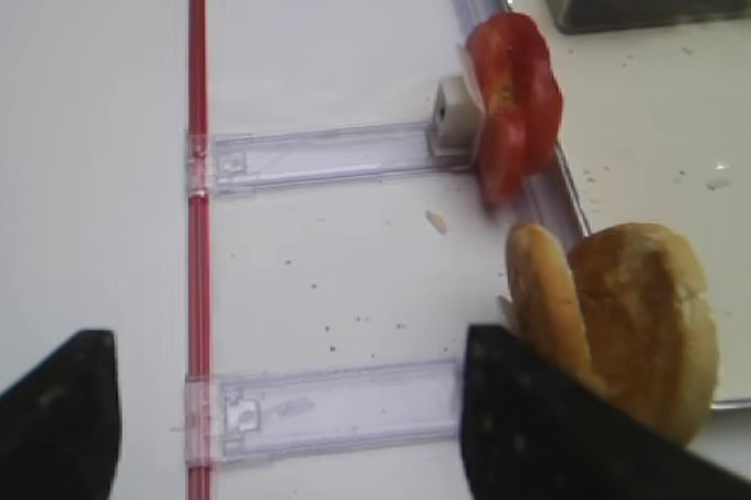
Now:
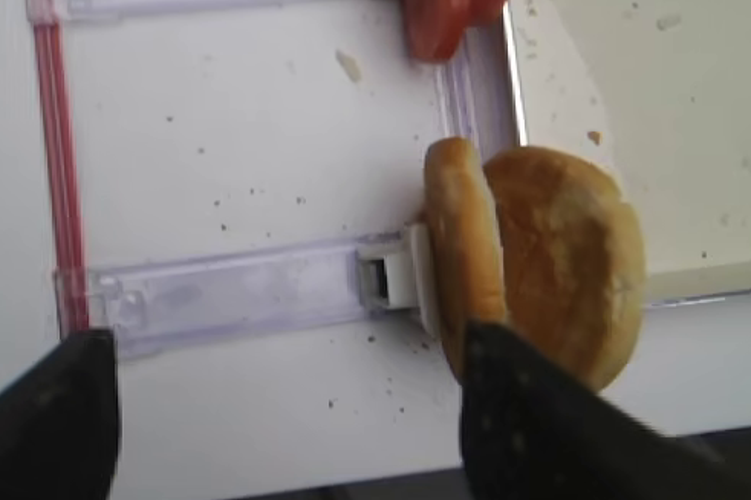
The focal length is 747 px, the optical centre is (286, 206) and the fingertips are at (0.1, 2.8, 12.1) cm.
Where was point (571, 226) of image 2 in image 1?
[636, 271]
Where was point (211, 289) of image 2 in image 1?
[323, 400]
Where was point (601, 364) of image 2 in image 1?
[687, 377]
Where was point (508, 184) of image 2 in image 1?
[583, 266]
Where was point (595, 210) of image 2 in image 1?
[651, 244]
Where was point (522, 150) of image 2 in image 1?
[588, 238]
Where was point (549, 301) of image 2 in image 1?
[632, 347]
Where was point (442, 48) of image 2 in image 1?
[508, 178]
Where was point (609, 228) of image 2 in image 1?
[665, 252]
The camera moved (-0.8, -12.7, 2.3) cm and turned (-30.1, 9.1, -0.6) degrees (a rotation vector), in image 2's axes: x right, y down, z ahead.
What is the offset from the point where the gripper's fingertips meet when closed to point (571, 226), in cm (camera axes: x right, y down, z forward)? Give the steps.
In image 1: (636, 271)
Lens distortion: small
Without the rotation = (636, 271) rotated by (30.1, -9.1, 0.6) degrees = (525, -133)
Shift in y = -133 - 226 = -359 px
Pixels from centre = -133 - 206 = -339 px
Depth = (focal length * move down - pixels from centre * move ahead) / shift = (747 * (-12.7) - (-339) * 2.3) / (-359) = (-9486.9 - (-779.7)) / (-359) = -8707.2 / (-359) = 24.3 cm
Right of the camera = (x - centre x) * depth / focal length = (571 - 286) * 24.3 / 747 = 9.3 cm
Down from the camera = (y - centre y) * depth / focal length = (226 - 206) * 24.3 / 747 = 0.7 cm
Offset = (right, down, depth) - fingertips = (9.3, 0.7, 24.3) - (0.1, 2.8, 12.1) = (9.2, -2.1, 12.2) cm
Between the fingers? no
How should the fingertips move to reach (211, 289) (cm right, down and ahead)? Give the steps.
In image 1: (323, 400)
Lens distortion: small
Without the rotation = (323, 400) rotated by (30.1, -9.1, 0.6) degrees = (201, -3)
Shift in y = -3 - 289 = -292 px
Pixels from centre = -3 - 206 = -209 px
Depth = (focal length * move down - pixels from centre * move ahead) / shift = (747 * (-12.7) - (-209) * 2.3) / (-292) = (-9486.9 - (-480.7)) / (-292) = -9006.2 / (-292) = 30.8 cm
Right of the camera = (x - centre x) * depth / focal length = (211 - 286) * 30.8 / 747 = -3.1 cm
Down from the camera = (y - centre y) * depth / focal length = (289 - 206) * 30.8 / 747 = 3.4 cm
Offset = (right, down, depth) - fingertips = (-3.1, 3.4, 30.8) - (0.1, 2.8, 12.1) = (-3.2, 0.6, 18.7) cm
Between the fingers? no
